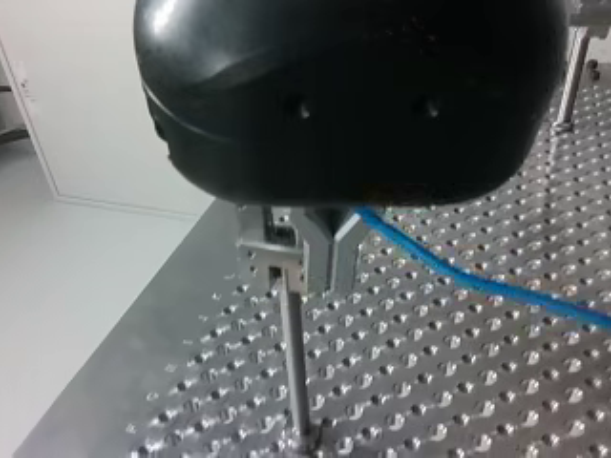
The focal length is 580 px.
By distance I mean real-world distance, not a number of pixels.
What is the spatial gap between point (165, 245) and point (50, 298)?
30.5 centimetres

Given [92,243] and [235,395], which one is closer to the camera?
[235,395]

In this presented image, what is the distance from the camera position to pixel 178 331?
33.9cm

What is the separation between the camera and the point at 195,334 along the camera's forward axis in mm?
336

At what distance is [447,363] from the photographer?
0.312 metres

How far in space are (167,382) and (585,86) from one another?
1.615ft

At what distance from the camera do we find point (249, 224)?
0.662ft

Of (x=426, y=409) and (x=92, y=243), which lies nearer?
(x=426, y=409)

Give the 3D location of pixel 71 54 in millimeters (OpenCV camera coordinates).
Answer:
(-553, -413, 1368)

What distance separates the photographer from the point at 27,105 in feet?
4.964

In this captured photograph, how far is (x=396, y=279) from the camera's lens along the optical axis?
367 millimetres

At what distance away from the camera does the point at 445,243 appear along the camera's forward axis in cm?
39.4

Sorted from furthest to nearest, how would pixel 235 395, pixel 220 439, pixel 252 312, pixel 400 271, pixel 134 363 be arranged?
pixel 400 271
pixel 252 312
pixel 134 363
pixel 235 395
pixel 220 439

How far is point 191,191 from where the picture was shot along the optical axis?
1.513 m

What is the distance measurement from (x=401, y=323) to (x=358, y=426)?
7.4cm

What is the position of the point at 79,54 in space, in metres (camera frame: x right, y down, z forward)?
(-0.532, -0.411, 1.361)

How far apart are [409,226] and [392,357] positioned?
123 mm

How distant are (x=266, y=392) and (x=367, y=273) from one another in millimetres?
109

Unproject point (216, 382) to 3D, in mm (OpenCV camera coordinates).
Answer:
(-47, 82, 307)

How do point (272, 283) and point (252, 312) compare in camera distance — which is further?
point (252, 312)

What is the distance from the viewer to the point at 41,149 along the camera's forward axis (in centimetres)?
159.5

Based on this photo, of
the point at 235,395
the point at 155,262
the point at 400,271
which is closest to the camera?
the point at 235,395

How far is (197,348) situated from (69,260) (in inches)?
50.04
